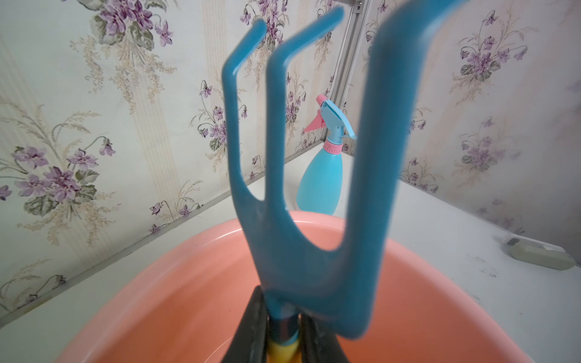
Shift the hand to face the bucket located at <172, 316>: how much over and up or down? 64 mm left, 28 mm down
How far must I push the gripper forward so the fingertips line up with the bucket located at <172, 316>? 7 mm
